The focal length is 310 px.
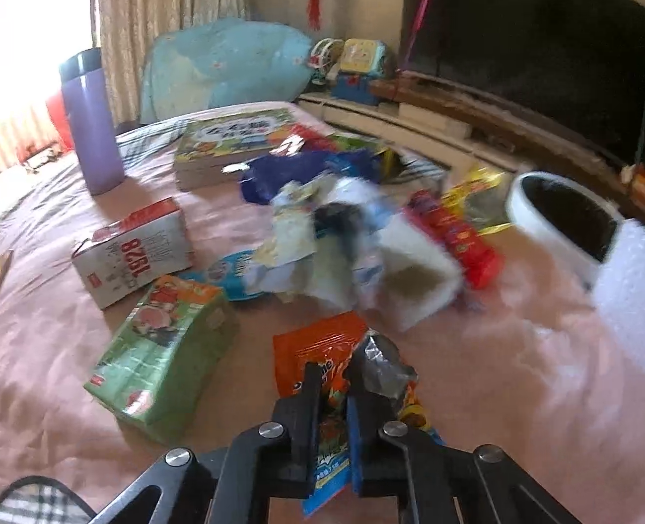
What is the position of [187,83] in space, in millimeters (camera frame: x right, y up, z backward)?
(-735, 993, -1352)

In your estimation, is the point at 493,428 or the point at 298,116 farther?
the point at 298,116

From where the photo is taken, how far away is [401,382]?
0.100 meters

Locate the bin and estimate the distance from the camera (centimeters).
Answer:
(561,246), 22.0 centimeters

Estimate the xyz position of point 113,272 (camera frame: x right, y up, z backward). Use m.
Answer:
(-0.145, -0.003, -0.177)

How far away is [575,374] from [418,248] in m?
0.140

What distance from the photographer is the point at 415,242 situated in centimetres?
18.7

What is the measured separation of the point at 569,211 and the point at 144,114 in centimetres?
227.6

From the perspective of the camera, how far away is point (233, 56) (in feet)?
4.452

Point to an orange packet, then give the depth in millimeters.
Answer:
[308,350], 117 millimeters

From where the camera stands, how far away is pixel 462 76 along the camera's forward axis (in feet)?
3.397

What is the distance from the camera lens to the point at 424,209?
22.8cm

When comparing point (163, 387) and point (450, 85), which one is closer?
point (163, 387)

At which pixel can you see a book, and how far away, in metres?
(234, 141), 0.339 metres

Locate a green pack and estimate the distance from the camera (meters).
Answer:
[164,355], 0.126 meters

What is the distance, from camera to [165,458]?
5.9 cm

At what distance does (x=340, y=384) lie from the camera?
9.9 centimetres

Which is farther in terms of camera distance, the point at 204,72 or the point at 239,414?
the point at 204,72

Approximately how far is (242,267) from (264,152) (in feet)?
0.580

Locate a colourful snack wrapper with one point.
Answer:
(328, 459)

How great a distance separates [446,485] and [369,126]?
1392 millimetres

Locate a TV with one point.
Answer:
(541, 42)

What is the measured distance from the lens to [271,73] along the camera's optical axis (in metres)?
1.358
